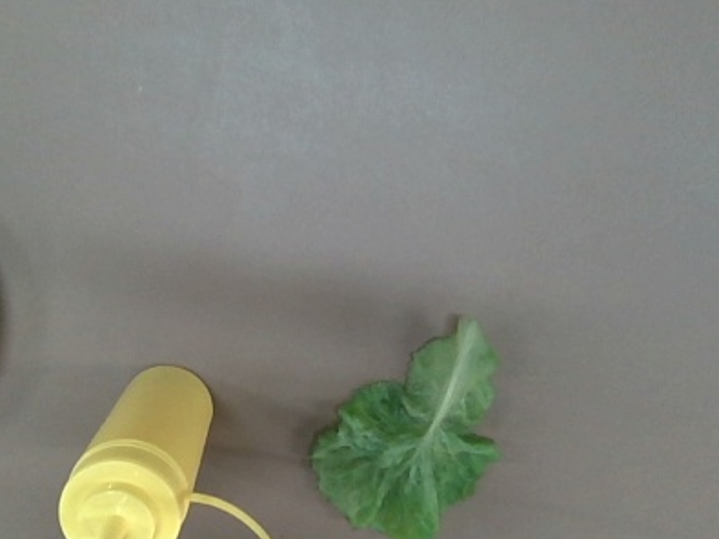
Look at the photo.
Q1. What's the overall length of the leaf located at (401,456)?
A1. ~15.2 cm.

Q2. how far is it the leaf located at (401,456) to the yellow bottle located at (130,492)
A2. ~21.7 cm.

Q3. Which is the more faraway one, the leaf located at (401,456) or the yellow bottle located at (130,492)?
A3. The leaf.

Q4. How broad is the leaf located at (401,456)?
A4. ~10.8 cm.

